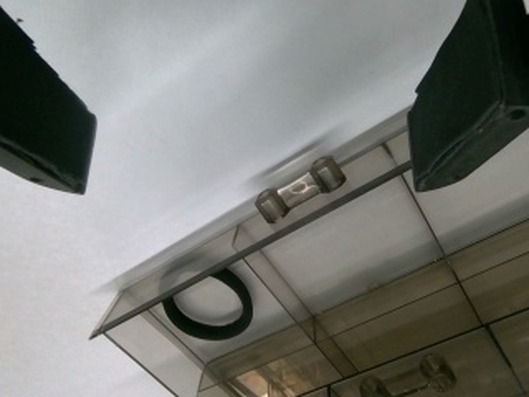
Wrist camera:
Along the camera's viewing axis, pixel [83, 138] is 9.0 cm out.
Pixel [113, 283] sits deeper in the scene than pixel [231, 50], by 5.8 cm.
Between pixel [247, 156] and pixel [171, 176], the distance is 3.4 cm.
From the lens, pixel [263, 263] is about 16.8 cm away.
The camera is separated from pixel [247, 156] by 15.0 cm.
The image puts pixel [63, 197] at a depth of 16.6 cm.
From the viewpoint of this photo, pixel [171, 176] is 15.7 cm away.
